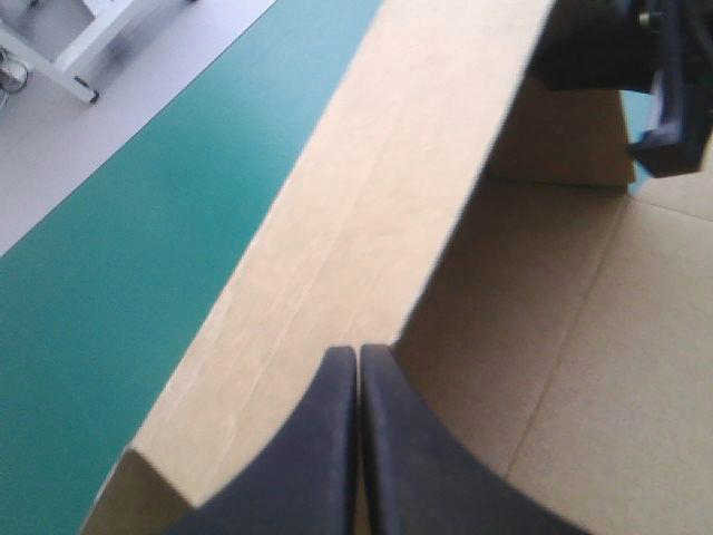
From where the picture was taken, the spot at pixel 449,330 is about 39 cm away.
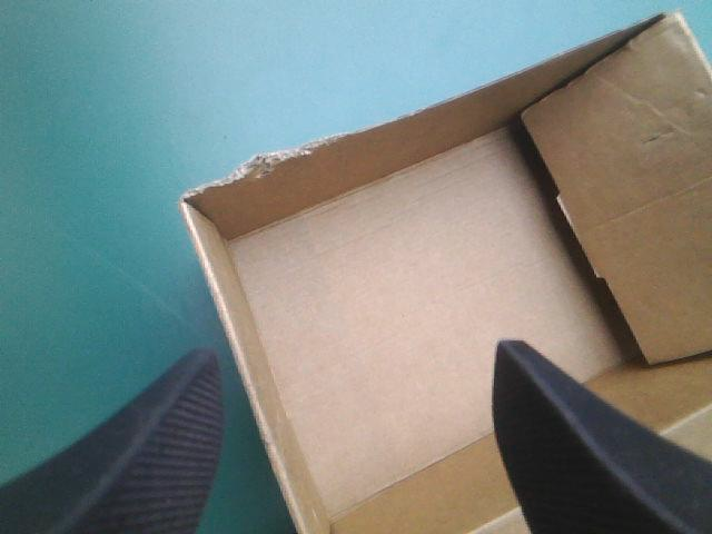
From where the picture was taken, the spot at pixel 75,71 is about 37 cm away.
